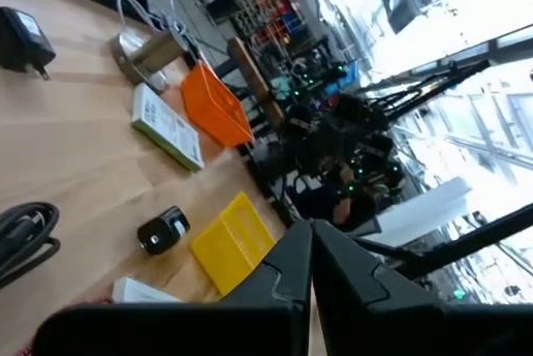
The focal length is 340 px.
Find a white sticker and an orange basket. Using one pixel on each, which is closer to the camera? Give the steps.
White sticker: at (28, 20), depth ≈ 28.3 cm
Orange basket: at (214, 109), depth ≈ 58.5 cm
Depths: 28.3 < 58.5
Closer: white sticker
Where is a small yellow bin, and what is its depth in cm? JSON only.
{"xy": [232, 246], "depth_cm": 37.4}
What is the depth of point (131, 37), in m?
0.500
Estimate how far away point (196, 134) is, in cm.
54.3
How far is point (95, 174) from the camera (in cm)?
31.3
